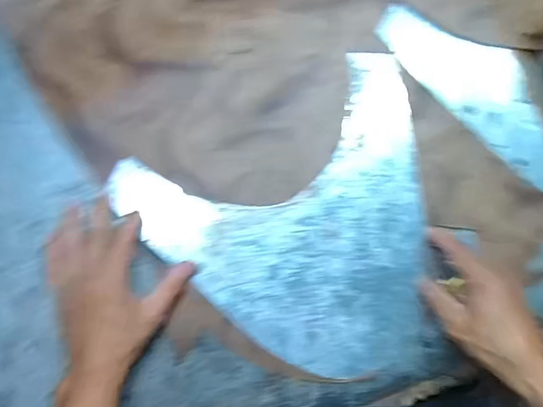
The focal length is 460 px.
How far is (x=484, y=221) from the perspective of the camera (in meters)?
0.453

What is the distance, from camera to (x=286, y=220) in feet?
1.493

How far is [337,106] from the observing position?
471mm

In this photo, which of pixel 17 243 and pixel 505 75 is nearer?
pixel 17 243

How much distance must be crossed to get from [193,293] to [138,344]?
0.066 m

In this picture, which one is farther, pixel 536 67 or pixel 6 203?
pixel 536 67

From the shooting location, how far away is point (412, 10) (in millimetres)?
489

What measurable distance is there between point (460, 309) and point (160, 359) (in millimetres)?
278

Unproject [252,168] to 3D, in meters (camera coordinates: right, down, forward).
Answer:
(-0.018, -0.035, 0.462)

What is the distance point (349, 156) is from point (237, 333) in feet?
0.678

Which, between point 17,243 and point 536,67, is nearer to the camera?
point 17,243

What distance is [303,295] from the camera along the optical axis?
1.461 ft

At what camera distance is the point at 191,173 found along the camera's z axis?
45.8 cm

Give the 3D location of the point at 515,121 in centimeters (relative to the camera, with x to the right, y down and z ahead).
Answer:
(26.0, -8.7, 47.7)

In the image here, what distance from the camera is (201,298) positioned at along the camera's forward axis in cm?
43.6

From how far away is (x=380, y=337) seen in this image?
437 mm

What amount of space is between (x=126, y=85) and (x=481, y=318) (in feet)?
1.276

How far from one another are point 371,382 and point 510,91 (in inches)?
13.25

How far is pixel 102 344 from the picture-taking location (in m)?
0.385

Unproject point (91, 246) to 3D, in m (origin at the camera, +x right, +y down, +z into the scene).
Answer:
(-0.164, 0.040, 0.426)

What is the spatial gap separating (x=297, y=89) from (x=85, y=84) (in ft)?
0.676
